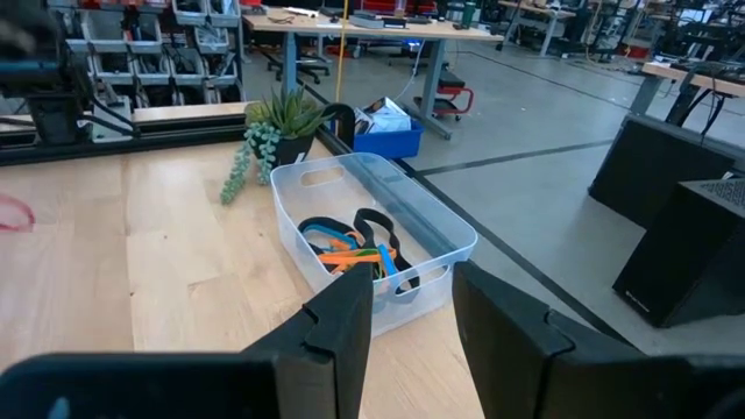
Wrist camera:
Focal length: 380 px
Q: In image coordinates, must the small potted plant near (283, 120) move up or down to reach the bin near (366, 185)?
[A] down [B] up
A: A
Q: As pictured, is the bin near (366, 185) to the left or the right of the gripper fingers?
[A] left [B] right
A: A
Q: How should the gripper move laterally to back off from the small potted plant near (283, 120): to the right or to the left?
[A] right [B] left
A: A
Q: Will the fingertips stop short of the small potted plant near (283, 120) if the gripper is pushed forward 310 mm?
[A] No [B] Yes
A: B
